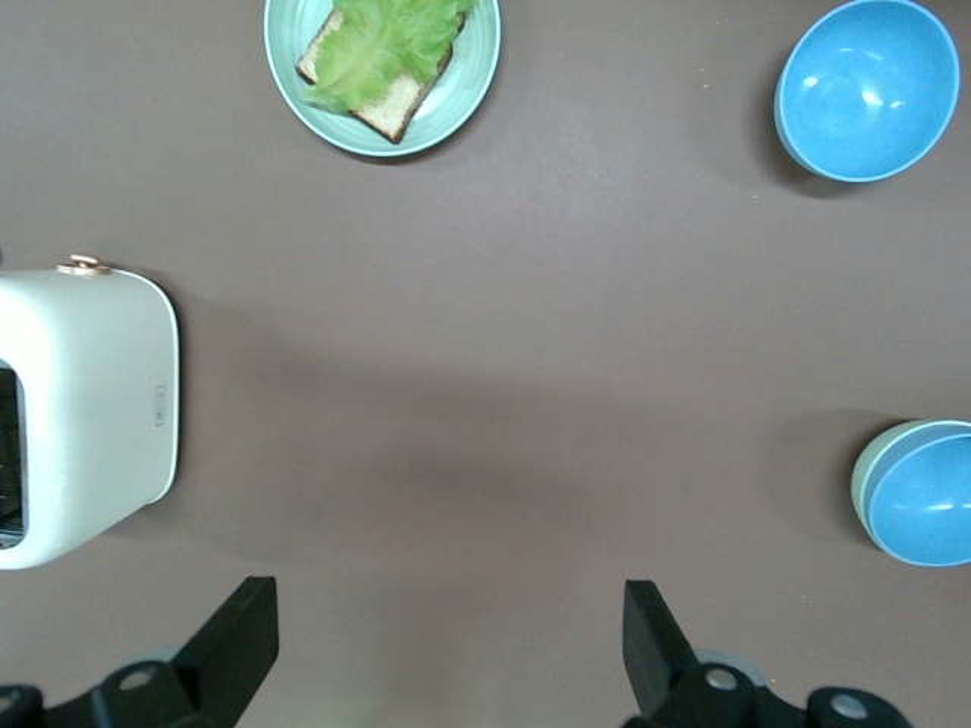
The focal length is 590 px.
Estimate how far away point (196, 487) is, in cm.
60.6
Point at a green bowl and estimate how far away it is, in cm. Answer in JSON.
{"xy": [862, 483], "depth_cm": 52.3}
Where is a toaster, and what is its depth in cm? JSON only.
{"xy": [88, 417], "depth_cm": 46.1}
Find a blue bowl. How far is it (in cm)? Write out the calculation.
Location: (933, 499)
Edges: (910, 422), (910, 564)
Span in the image = 564 - 422 = 142 px
Real span ≈ 12.6 cm
Depth = focal length · real span / span in the image = 590 · 12.6 / 142 = 52.4 cm
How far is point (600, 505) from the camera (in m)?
0.583
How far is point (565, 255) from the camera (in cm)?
53.8
